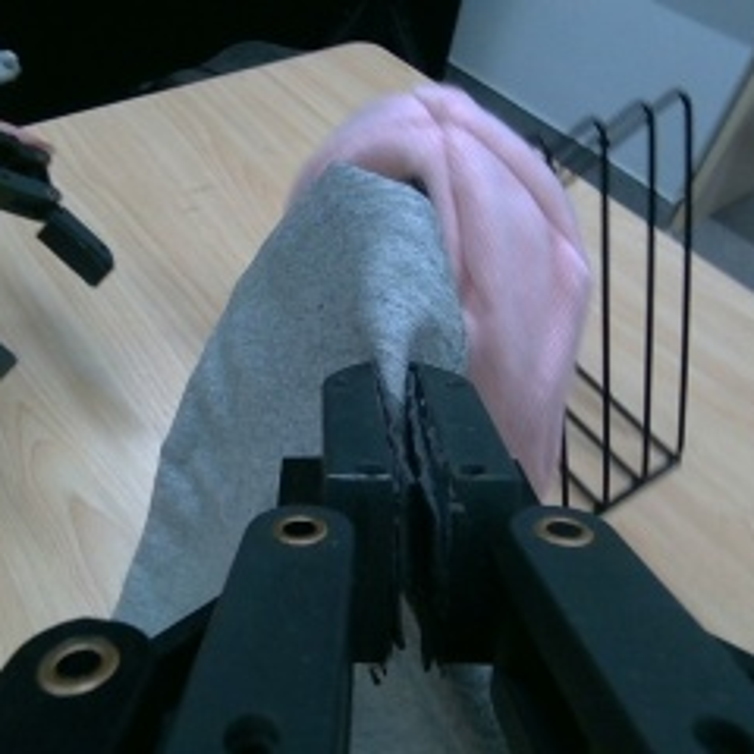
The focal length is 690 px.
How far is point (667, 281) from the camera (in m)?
0.497
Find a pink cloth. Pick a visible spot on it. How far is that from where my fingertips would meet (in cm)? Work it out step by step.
Where the fingertips would meet: pixel (388, 416), depth ≈ 11.2 cm
Pink cloth: pixel (422, 136), depth ≈ 23.5 cm
Ahead = object depth - fingertip depth = 23.5 - 11.2 = 12.3 cm
Right of the fingertips ≈ 2.1 cm
Down from the fingertips ≈ -8.9 cm
Total distance = √(ahead² + right² + down²) = √(12.3² + 2.1² + (-8.9)²) = 15.3 cm
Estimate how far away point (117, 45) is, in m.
1.495
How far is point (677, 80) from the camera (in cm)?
136.5
